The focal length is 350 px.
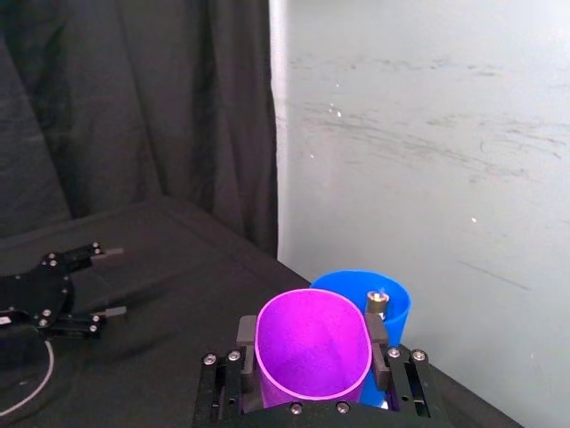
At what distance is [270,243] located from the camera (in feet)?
3.388

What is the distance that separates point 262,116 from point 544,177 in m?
0.594

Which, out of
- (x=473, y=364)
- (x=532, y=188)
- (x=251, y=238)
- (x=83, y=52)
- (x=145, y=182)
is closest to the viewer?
(x=532, y=188)

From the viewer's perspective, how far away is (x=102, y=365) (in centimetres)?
40.1

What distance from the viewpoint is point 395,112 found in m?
0.658

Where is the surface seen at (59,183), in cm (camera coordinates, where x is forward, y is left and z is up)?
(70.5, 45.6, 6.3)

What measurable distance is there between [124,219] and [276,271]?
15.07 inches

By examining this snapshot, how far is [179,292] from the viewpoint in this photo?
519 mm

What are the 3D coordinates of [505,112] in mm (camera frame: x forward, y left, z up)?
(517, -329, 151)

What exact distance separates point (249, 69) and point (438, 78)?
42.6 centimetres

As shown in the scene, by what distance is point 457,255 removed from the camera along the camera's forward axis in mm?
649

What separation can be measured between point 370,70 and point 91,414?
26.69 inches

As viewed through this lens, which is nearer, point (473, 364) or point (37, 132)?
point (37, 132)

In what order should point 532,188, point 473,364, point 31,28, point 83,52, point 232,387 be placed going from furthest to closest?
1. point 473,364
2. point 83,52
3. point 31,28
4. point 532,188
5. point 232,387

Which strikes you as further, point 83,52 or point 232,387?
point 83,52

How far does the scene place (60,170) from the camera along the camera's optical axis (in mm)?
701

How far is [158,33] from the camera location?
703 mm

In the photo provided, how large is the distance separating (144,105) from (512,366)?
2.903 ft

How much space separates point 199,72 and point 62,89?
0.271 meters

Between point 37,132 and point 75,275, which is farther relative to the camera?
point 37,132

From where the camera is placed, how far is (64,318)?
324mm

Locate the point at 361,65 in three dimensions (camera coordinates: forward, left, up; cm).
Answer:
(68.5, -15.1, 29.2)

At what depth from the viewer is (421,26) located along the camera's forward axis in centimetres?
57.2
